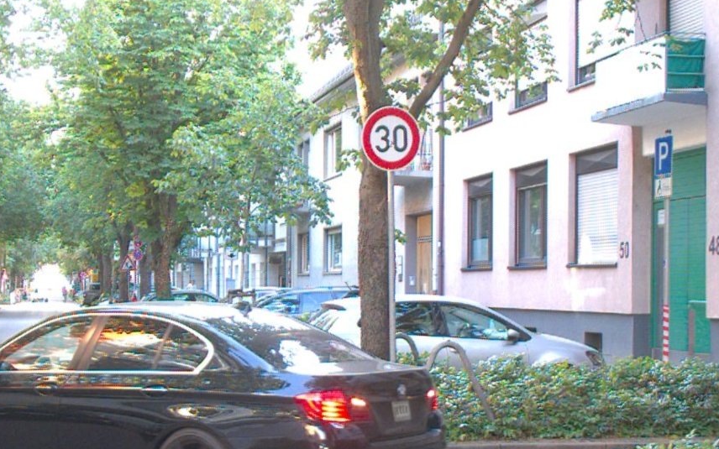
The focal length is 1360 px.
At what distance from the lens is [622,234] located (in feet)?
74.0

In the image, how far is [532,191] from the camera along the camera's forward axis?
2826cm

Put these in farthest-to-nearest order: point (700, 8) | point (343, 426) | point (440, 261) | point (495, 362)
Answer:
1. point (440, 261)
2. point (700, 8)
3. point (495, 362)
4. point (343, 426)

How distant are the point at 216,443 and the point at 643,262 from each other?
14.7 meters

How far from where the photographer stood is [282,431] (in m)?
8.41

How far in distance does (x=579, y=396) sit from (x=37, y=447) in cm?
606

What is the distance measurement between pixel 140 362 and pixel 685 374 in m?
6.75

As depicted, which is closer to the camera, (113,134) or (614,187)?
(614,187)

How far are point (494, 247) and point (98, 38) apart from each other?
13.1m

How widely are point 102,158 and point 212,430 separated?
133 feet

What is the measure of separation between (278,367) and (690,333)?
1350 cm

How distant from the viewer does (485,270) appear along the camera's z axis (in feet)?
96.8

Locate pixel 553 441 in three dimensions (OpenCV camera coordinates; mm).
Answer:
(1778, 1908, 12661)

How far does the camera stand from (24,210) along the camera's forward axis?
76.8m

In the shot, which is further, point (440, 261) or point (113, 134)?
point (113, 134)

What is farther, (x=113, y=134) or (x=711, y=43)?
(x=113, y=134)

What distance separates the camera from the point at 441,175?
32.4 metres

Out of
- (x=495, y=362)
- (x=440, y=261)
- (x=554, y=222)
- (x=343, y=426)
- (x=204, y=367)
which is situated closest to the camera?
(x=343, y=426)

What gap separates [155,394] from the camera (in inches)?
347

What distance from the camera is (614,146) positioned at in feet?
76.3

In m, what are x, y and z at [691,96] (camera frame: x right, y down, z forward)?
(4.65, -1.70, 19.71)

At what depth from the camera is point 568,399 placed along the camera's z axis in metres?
13.3

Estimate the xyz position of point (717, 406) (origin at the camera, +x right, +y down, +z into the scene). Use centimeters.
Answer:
(345, 169, 1344)
